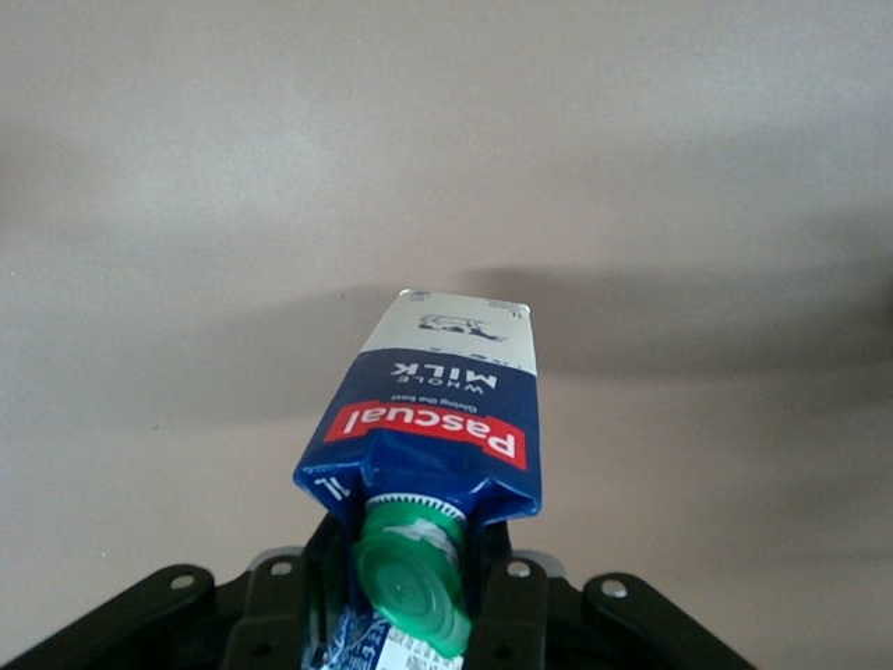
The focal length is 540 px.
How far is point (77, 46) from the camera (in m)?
0.363
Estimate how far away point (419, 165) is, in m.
0.371
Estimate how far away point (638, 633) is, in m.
0.095
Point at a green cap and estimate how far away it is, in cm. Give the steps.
Pixel: (408, 575)
Edges: (404, 502), (416, 637)
Size in the image = √((416 - 404)² + (637 - 502)²) = 136 px
Real size ≈ 3.2 cm
Depth = focal length × real size / size in the image = 540 × 3.2 / 136 = 12.7 cm
